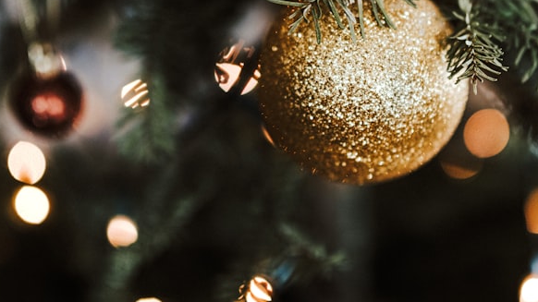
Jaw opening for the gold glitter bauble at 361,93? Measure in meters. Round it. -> approx. 0.08 meters
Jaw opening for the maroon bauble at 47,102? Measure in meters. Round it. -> approx. 0.04 meters
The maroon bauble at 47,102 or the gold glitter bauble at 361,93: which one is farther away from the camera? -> the maroon bauble
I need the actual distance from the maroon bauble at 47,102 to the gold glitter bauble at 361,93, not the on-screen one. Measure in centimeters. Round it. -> approx. 22 centimeters
